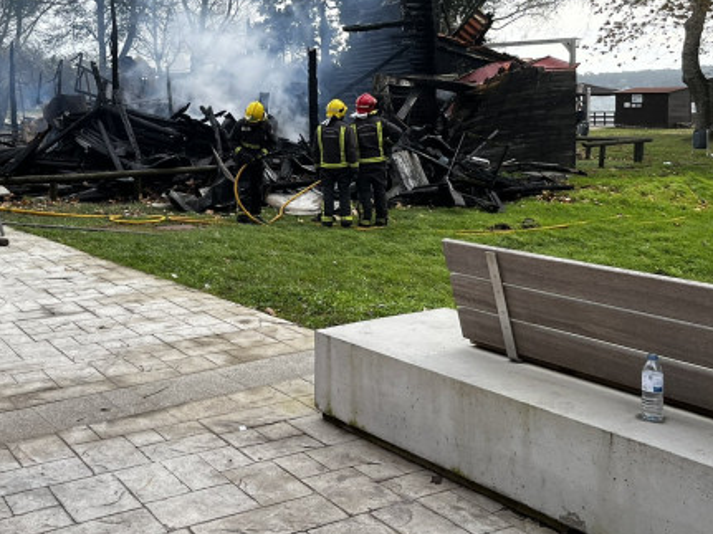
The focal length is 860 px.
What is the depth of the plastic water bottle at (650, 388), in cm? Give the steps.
Endpoints: (652, 354), (652, 422)
True size ~ 23.6 cm
Size in the image = 422 - 354 = 68 px
Distance from the camera = focal length * true size / size in the image = 860 * 23.6 / 68 = 298.5 cm
